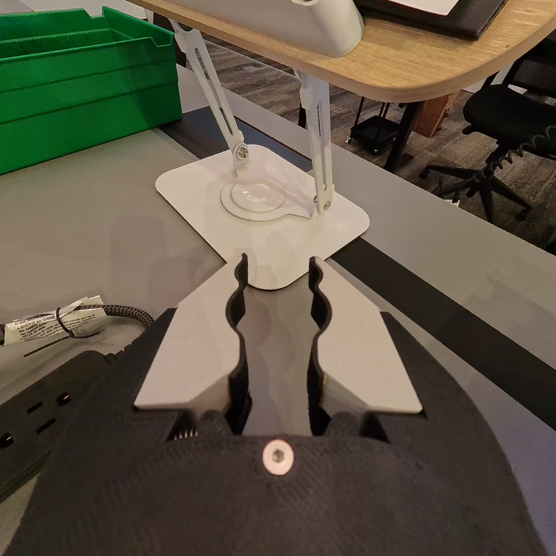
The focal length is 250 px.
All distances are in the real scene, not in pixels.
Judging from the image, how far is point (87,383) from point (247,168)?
Straight line: 28.3cm.
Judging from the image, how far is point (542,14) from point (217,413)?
Straight line: 15.3cm.
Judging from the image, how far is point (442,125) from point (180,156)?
Straight line: 282.9cm.
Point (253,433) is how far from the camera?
I'd say 16.2cm.
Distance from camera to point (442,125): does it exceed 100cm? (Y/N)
Y
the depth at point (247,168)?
I'd say 33.1cm.
